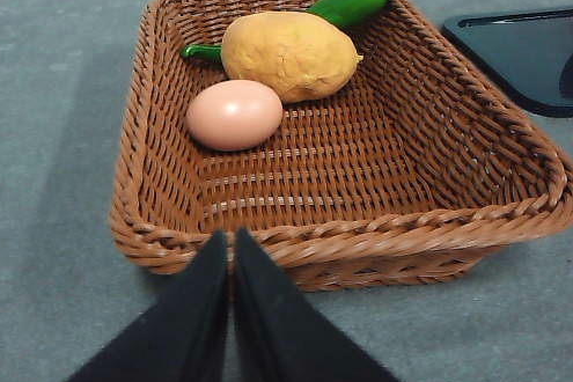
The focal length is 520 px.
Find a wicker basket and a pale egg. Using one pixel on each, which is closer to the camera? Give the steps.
Wicker basket: at (500, 176), depth ≈ 24.9 cm
Pale egg: at (234, 115), depth ≈ 30.9 cm
Comparison: 24.9 < 30.9
Answer: wicker basket
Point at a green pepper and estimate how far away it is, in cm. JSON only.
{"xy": [350, 0], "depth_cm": 38.7}
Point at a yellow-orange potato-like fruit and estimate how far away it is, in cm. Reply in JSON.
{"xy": [292, 53], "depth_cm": 33.6}
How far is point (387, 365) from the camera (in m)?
0.220
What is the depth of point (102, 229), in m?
0.295
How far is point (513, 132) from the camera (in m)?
0.248
